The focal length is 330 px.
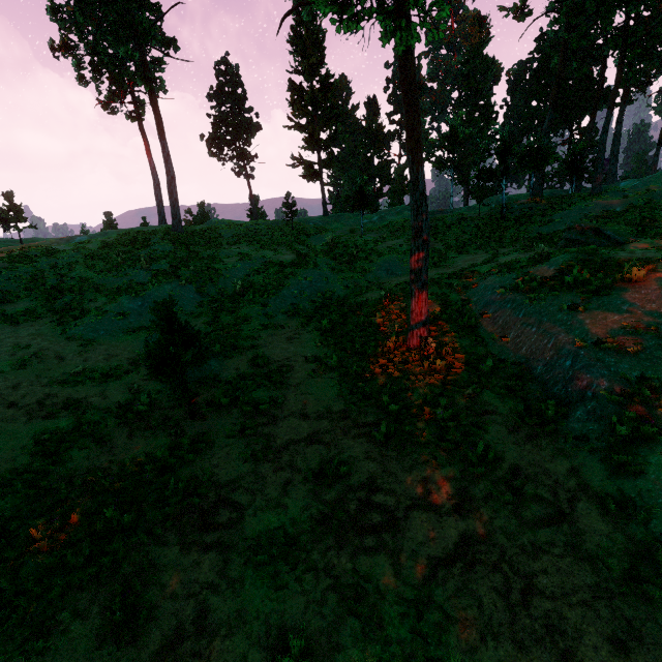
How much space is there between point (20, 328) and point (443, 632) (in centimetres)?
2049

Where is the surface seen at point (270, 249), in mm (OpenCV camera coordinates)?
(-4847, -6505, 26516)

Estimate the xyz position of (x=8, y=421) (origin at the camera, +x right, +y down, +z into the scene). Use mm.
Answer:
(-9141, 2568, 9391)

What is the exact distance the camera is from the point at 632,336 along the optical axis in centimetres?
833

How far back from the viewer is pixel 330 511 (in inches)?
259

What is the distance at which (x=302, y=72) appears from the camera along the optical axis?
3944 centimetres

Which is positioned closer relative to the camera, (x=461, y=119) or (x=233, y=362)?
(x=233, y=362)

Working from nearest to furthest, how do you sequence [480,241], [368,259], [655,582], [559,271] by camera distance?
[655,582], [559,271], [368,259], [480,241]

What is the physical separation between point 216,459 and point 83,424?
429 centimetres

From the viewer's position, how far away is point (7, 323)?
54.1 ft

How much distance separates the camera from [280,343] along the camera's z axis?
14453mm

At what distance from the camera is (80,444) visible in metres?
8.73

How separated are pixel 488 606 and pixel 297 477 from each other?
13.5ft

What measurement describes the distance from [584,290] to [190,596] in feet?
40.2

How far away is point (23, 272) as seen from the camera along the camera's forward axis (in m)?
21.9

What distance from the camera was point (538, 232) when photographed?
931 inches

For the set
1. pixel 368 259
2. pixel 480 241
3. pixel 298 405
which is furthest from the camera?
pixel 480 241

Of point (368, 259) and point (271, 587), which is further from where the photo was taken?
point (368, 259)

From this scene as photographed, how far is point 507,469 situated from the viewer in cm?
701

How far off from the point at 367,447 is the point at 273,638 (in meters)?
4.23

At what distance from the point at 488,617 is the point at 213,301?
17.5 meters

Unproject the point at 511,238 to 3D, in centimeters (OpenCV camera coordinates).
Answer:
(1327, -680, 2433)
